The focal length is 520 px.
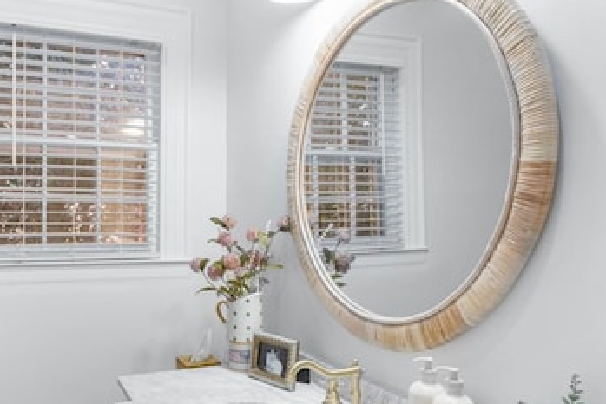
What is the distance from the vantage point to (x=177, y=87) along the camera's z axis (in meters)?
2.20

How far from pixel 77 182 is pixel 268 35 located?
36.4 inches

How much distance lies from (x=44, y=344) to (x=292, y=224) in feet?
3.51

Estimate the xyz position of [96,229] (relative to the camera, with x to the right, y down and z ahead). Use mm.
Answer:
(-836, 109, 2009)

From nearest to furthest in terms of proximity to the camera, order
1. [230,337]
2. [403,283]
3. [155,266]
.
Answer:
[403,283] → [230,337] → [155,266]

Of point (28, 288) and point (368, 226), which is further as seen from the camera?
point (28, 288)

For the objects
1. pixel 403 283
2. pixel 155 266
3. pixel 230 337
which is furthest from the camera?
pixel 155 266

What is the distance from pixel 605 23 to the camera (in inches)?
39.6

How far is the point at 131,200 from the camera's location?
209 cm

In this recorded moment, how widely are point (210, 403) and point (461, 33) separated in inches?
42.6

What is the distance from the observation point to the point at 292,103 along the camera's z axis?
1.82 meters

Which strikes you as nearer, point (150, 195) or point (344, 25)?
point (344, 25)

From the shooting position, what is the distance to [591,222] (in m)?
1.00

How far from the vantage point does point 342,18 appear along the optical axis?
62.0 inches

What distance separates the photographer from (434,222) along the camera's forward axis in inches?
50.4

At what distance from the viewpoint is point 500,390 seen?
44.1 inches

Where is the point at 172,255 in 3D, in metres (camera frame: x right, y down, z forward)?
(-0.55, 0.23, 2.14)

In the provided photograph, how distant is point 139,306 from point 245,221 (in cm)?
56

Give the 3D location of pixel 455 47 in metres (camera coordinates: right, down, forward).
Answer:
(0.31, -0.33, 1.25)

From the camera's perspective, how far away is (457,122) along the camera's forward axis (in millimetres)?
1247

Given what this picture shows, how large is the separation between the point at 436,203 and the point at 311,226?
0.49 metres

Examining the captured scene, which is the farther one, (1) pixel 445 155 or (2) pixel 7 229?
(2) pixel 7 229

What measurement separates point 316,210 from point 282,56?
60 cm
